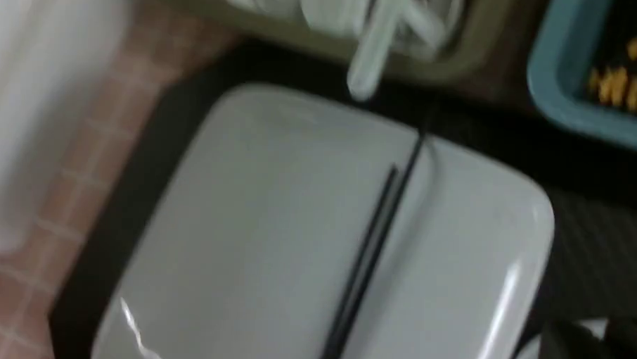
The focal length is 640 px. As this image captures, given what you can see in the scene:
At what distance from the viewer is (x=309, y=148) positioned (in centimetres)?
41.5

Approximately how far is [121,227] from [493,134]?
0.809ft

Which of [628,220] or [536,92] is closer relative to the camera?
[536,92]

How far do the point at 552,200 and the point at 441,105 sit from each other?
0.306 feet

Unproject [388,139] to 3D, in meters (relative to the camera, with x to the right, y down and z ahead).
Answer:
(0.044, -0.025, 0.404)

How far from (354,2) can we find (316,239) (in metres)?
0.147

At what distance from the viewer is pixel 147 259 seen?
1.367 feet

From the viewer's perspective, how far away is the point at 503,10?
330mm

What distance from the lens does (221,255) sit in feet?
1.361

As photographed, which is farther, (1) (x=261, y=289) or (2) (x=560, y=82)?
(1) (x=261, y=289)

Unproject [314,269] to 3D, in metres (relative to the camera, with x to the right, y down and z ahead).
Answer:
(-0.002, 0.058, 0.405)

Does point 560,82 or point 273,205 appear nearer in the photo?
point 560,82

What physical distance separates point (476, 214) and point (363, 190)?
0.073 metres

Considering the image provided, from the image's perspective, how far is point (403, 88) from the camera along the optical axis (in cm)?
41.8

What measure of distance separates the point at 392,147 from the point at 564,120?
11.9 centimetres

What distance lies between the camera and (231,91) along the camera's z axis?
16.65 inches

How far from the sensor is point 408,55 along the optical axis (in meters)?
0.330

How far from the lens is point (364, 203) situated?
0.405 meters

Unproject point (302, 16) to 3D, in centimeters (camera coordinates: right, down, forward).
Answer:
(-0.9, -9.9, 39.4)

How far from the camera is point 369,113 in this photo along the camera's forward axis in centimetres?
41.4

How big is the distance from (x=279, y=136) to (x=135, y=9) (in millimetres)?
134
